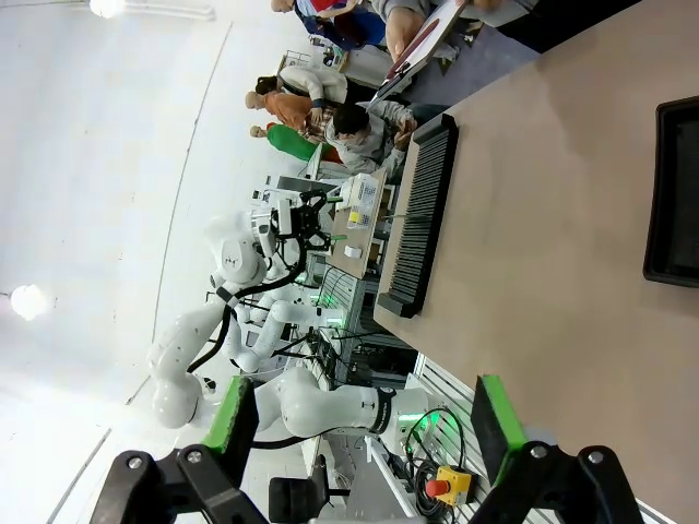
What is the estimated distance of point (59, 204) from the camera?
424.6 centimetres

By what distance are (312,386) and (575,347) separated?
0.689 metres

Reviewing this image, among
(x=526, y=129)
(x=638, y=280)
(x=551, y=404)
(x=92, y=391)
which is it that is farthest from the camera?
(x=92, y=391)

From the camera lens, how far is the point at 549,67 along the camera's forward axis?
1.786 feet

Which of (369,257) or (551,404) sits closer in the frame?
(551,404)

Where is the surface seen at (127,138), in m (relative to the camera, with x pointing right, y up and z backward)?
(-2.980, 1.776, -4.447)

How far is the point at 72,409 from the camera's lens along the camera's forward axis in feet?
10.731

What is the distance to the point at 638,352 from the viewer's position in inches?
12.89

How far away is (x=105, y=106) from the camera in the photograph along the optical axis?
428.9 cm

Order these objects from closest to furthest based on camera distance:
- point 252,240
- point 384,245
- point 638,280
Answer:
point 638,280 < point 252,240 < point 384,245

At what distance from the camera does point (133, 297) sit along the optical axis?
4.724 m

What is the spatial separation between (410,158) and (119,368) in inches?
206.86

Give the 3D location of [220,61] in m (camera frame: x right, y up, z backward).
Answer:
(-1.807, 2.892, -4.690)

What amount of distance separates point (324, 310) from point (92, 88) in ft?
15.832

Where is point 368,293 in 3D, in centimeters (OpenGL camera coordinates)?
(9.4, -11.7, -213.8)

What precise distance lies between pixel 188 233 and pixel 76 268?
169.0cm

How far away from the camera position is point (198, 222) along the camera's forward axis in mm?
4870

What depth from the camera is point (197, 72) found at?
4.619 m

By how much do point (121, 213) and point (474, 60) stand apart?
4.503 metres

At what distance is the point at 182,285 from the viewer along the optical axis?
193.08 inches

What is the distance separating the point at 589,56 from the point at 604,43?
37 mm

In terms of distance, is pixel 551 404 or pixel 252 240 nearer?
pixel 551 404

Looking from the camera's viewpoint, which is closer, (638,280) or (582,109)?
(638,280)
